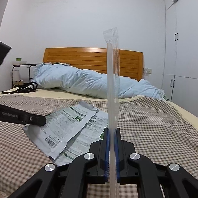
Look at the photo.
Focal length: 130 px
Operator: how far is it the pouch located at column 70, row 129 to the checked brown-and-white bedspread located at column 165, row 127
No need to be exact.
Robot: 44 centimetres
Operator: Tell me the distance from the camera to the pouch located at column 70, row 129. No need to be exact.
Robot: 24 centimetres
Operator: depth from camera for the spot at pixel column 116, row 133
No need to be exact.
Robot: 11 centimetres
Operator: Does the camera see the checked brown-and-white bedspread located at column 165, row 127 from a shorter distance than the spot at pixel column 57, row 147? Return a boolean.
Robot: False
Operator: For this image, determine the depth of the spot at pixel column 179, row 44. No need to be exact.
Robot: 147 centimetres
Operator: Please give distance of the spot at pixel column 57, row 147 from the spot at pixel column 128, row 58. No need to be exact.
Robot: 206 centimetres
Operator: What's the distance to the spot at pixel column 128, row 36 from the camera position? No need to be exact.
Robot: 199 centimetres
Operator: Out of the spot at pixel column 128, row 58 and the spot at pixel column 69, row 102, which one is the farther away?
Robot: The spot at pixel column 128, row 58
